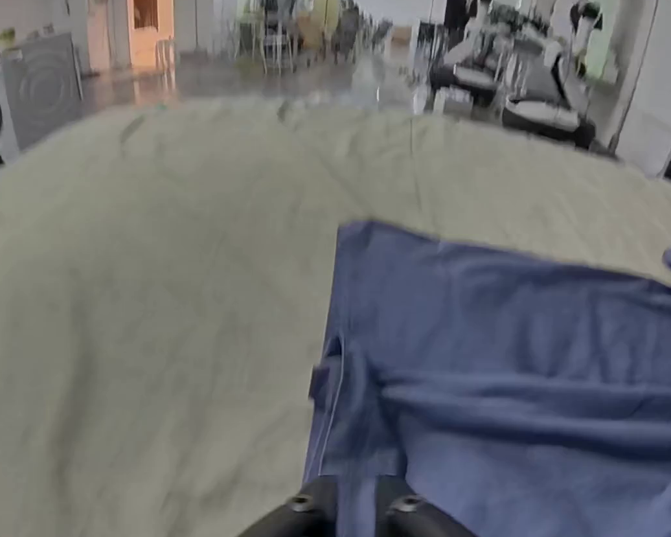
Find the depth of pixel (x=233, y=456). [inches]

7 in

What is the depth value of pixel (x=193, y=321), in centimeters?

25 cm

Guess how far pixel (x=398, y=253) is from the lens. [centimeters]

32 cm

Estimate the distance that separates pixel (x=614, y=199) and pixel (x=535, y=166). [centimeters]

16 cm

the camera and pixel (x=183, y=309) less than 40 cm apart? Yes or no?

Yes

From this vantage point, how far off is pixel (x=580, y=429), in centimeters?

18 cm

